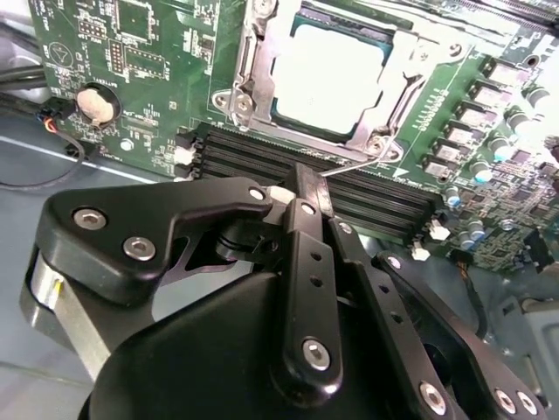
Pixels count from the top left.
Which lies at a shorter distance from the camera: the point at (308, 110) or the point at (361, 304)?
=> The point at (361, 304).
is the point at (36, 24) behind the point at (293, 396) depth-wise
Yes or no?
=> Yes.
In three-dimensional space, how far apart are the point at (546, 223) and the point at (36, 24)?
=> 29.4 centimetres.
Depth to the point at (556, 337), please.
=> 16.6 centimetres.
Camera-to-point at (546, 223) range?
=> 20.0 centimetres.
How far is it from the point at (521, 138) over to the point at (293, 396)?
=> 17.1 centimetres.
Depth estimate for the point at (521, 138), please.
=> 16.7 centimetres.
